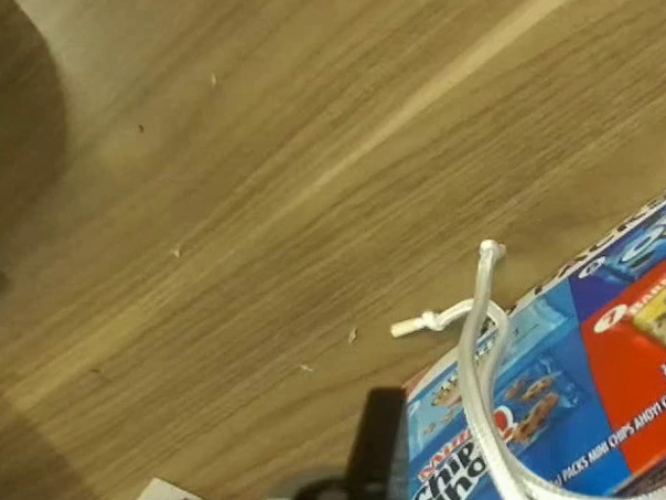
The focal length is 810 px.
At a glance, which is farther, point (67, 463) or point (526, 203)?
point (67, 463)

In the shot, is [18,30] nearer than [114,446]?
Yes

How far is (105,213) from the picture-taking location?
1.525 ft

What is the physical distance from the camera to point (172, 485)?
50.2 centimetres

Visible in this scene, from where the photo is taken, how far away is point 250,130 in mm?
435

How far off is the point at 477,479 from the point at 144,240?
10.33 inches

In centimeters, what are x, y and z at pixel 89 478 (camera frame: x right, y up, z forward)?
(-14.4, -13.8, 51.2)

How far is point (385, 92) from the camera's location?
1.362 ft

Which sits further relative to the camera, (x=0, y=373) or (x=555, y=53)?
(x=0, y=373)

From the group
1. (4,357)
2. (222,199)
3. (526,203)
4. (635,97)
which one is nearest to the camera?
(635,97)

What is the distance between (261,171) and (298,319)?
8.3 centimetres

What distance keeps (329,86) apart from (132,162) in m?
0.113

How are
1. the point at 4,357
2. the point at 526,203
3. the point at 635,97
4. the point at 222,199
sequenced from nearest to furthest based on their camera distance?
the point at 635,97, the point at 526,203, the point at 222,199, the point at 4,357

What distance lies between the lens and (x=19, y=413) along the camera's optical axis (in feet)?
1.670

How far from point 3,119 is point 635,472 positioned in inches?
14.98

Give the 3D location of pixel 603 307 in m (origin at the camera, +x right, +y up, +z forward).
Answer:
(0.104, -0.022, 0.301)

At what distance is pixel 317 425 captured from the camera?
0.473 meters

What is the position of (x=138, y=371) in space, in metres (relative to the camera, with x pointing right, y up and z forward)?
(-0.109, -0.070, 0.486)

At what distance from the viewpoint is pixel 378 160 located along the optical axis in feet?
1.394

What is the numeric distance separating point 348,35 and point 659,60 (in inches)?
6.03

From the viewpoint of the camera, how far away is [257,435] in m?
0.483

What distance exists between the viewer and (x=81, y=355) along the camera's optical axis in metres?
0.491

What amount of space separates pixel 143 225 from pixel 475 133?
186mm
